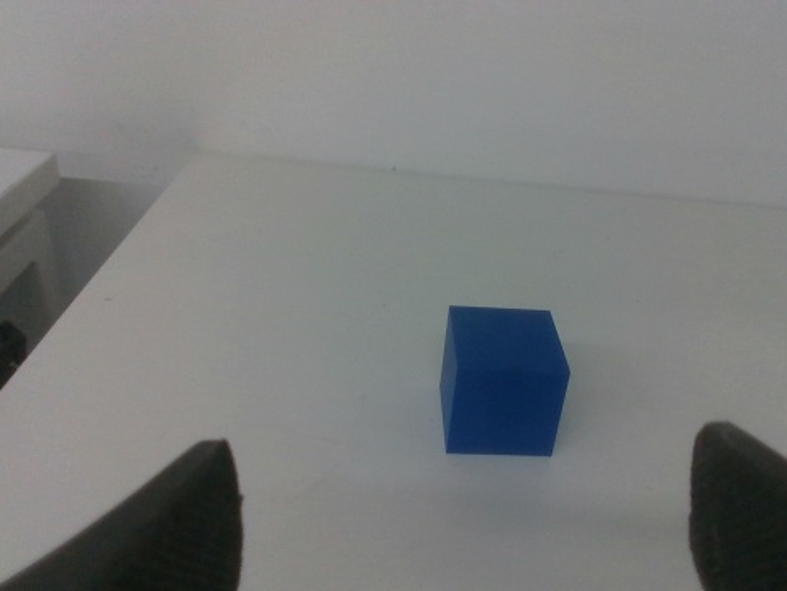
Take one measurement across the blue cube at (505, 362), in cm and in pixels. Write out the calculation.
Actual size: about 6.7 cm
Opposite edges: (502, 454), (508, 309)
Size in pixels = sqrt((508 - 502)^2 + (454 - 309)^2) = 145 px
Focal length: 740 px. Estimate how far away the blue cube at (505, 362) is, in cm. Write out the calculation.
Depth = focal length * actual size / size in pixels = 740 * 6.7 / 145 = 34.2 cm
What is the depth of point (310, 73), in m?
0.593
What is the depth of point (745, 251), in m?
0.559
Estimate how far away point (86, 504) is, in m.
0.303
